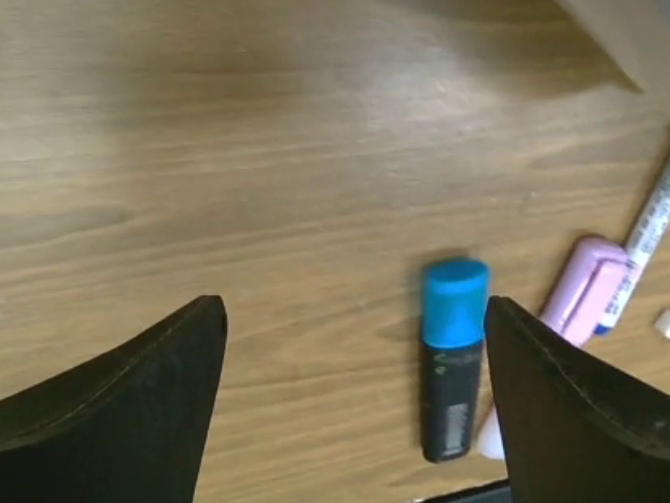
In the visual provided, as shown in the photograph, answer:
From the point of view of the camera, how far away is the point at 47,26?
18.2 cm

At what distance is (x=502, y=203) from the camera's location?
24.9 centimetres

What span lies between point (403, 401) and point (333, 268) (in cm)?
8.1

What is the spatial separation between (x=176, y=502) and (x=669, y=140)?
23.5 centimetres

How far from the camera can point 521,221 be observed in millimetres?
255

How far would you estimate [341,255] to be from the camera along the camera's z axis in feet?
0.795

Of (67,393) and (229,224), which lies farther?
(229,224)

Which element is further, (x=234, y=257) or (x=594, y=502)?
(x=234, y=257)

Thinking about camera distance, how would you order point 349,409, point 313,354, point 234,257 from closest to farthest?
point 234,257 < point 313,354 < point 349,409

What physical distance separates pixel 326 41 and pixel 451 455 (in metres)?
0.195

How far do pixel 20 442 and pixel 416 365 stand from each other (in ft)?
0.724

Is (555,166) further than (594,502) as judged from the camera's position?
Yes

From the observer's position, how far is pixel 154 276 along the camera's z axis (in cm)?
22.8

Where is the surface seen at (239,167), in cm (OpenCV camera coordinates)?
(-3.2, -2.8, 21.6)

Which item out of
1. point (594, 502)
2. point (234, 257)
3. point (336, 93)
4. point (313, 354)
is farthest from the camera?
point (313, 354)

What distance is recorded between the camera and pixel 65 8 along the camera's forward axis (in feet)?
0.593

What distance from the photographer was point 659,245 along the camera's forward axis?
0.281 metres

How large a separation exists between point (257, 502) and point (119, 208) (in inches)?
6.16

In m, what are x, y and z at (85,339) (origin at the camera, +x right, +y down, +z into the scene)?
(-0.089, 0.031, 0.233)

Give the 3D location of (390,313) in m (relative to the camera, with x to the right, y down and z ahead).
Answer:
(0.023, 0.025, 0.261)

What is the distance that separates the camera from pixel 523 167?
243 millimetres

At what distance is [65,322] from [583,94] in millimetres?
206

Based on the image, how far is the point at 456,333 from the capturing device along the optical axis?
0.253m
